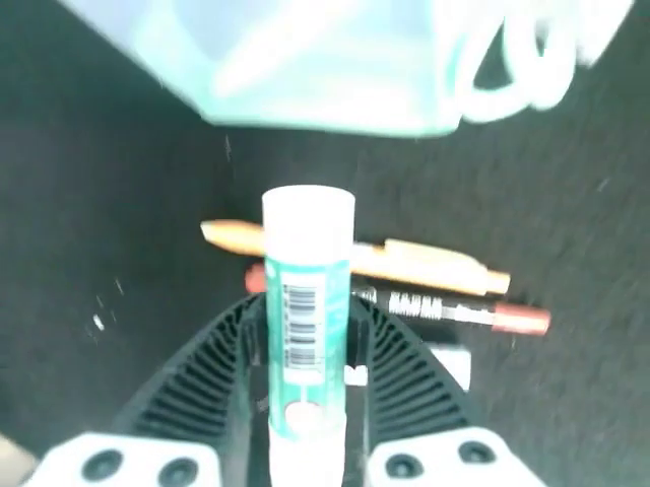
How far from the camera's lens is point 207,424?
89mm

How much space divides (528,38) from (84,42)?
0.732 ft

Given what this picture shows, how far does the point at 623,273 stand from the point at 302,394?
0.587ft

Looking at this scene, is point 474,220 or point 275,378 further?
point 474,220

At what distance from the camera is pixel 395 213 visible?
0.750ft

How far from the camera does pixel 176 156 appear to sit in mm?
234

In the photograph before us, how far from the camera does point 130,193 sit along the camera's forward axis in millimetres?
235

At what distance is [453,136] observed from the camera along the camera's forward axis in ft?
0.74

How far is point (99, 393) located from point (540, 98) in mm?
266

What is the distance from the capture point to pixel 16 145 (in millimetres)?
237

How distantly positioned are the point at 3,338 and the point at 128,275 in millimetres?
75

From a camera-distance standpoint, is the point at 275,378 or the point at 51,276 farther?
the point at 51,276

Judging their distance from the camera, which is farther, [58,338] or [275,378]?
[58,338]

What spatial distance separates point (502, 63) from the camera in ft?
0.74

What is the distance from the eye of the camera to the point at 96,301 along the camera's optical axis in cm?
23.6

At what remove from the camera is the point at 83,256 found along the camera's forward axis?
0.776 feet

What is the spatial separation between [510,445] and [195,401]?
0.617 feet

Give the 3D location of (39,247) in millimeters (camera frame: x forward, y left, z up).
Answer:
(238, 154, -2)

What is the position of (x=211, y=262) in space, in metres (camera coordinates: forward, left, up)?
(0.234, 0.064, -0.009)

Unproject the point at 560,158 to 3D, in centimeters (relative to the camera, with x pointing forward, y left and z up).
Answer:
(22.3, -10.8, 4.1)

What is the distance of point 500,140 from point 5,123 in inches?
9.95
